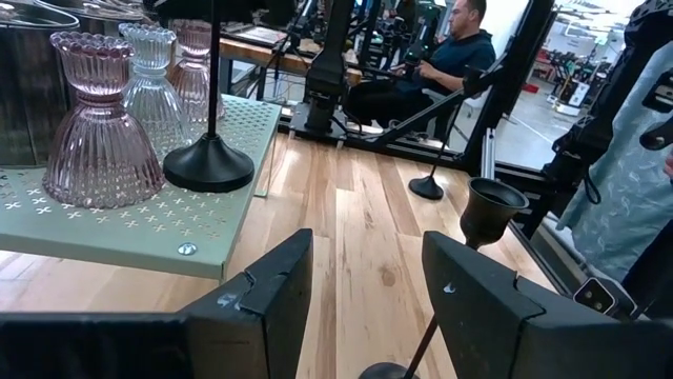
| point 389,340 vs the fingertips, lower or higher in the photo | Lower. |
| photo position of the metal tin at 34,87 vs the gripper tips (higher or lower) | Higher. |
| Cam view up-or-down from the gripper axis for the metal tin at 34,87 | Up. |
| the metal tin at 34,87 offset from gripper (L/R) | Left by 19.8cm. |
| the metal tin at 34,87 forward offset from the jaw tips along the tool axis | 12.1cm. |
